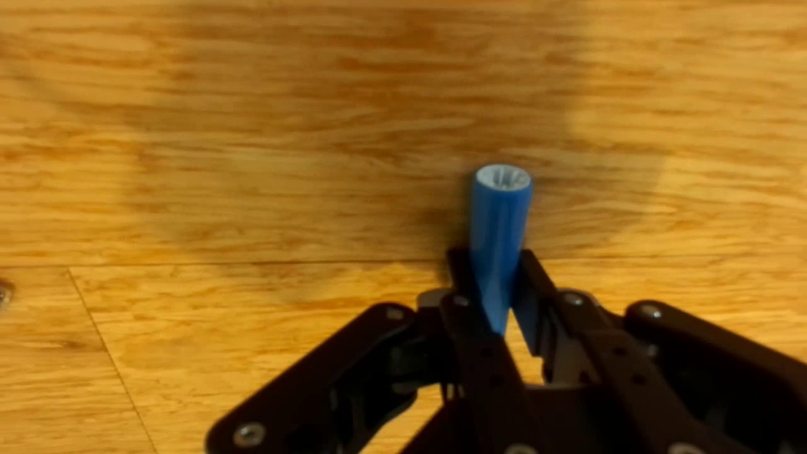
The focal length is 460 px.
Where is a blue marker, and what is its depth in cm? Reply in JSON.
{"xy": [502, 220], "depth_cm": 14.0}
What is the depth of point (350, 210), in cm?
15.1
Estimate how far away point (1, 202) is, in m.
0.138
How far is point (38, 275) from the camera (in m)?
0.155
